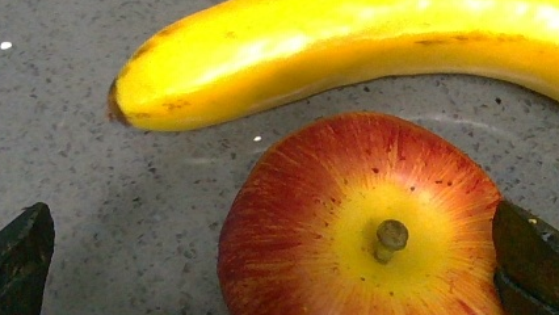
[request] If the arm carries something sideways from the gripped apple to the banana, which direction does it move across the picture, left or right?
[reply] Right
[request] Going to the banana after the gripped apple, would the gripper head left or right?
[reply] Right
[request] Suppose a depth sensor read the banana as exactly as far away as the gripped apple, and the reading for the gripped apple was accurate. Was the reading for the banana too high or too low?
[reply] Too low
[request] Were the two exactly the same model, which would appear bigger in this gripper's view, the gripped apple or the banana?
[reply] The gripped apple
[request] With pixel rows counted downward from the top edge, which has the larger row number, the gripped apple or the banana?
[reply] The gripped apple
